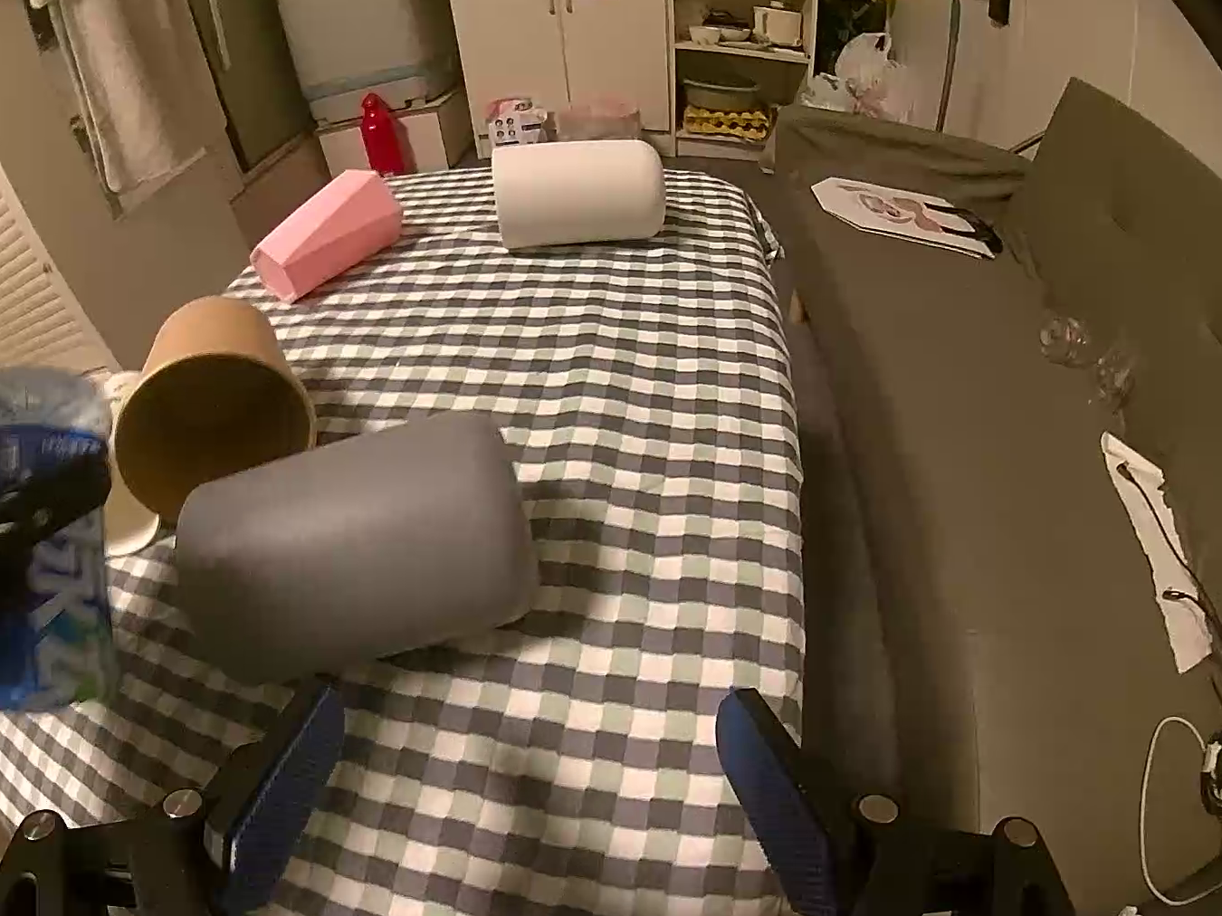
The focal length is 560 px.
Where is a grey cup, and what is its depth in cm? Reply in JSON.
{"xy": [352, 547], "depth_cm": 14.3}
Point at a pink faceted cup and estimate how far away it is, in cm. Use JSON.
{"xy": [327, 234], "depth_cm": 30.3}
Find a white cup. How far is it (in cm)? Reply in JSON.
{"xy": [578, 191], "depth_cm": 28.0}
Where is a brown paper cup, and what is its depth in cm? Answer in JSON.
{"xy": [205, 414], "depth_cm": 23.9}
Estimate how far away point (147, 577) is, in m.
0.221
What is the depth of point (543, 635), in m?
0.185
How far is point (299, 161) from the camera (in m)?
1.494
